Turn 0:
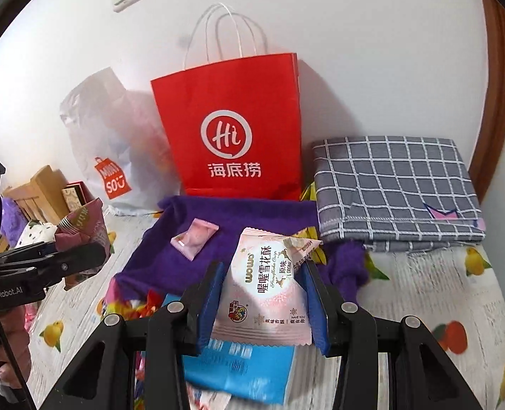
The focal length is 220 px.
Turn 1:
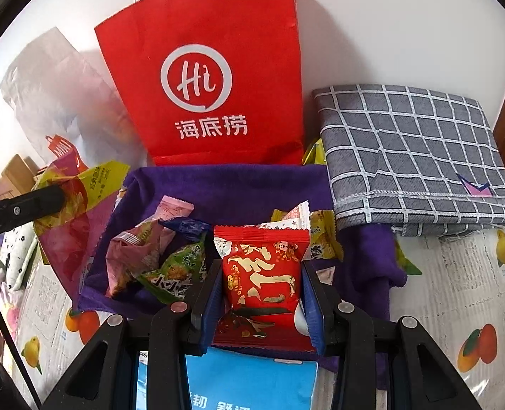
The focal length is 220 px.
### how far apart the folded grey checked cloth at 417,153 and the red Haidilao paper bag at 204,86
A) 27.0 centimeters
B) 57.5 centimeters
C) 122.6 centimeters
A

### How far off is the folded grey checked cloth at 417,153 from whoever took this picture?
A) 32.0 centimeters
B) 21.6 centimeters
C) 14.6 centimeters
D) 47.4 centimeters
B

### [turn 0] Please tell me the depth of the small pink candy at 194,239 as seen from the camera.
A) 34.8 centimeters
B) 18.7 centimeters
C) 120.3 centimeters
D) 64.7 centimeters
A

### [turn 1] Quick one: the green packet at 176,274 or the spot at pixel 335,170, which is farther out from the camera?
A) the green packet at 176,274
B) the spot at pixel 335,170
B

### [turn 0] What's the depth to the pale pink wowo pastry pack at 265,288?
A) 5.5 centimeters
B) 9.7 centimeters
B

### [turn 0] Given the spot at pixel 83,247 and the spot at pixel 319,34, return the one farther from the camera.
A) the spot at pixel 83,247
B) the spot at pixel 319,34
B

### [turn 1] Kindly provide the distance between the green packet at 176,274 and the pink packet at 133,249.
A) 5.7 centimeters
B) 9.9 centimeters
A

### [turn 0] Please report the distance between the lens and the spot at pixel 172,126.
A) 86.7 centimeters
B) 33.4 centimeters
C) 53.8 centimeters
B

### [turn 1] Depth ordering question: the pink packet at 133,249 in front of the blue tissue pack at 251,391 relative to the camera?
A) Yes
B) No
B

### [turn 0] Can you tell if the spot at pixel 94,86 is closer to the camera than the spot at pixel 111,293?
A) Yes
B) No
B

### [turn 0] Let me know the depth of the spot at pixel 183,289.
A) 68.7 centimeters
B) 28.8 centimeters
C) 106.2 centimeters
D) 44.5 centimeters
B

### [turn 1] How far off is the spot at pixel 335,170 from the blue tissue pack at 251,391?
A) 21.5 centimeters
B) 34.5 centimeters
A

